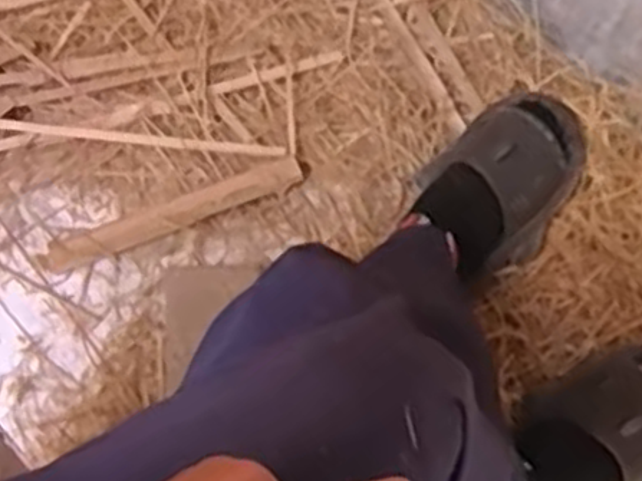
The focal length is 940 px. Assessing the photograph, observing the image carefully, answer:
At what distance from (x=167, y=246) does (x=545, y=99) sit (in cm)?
45.1

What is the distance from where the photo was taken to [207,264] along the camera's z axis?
1.058 metres

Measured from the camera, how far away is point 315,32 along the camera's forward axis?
1.157 meters

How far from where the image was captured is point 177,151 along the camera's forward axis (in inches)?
43.57

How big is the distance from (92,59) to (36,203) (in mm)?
198

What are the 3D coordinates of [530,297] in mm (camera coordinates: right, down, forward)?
(221, 61, 1037)

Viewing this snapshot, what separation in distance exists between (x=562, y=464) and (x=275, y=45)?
0.581 m

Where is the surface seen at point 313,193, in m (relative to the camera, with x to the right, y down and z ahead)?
(-0.010, -0.056, 1.107)

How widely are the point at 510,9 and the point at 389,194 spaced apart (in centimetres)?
24.8

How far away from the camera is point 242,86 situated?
1.135 metres

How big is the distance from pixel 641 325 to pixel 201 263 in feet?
1.519

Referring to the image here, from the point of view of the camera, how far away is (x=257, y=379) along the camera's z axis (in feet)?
1.660

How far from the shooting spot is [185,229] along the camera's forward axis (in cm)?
107.2

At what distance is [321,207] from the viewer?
110.3 centimetres

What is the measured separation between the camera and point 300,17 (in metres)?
1.151

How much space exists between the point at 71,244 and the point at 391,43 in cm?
44.4

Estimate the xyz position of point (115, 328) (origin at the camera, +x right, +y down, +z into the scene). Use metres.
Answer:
(-0.231, 0.098, 1.037)

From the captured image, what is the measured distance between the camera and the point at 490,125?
1051 mm
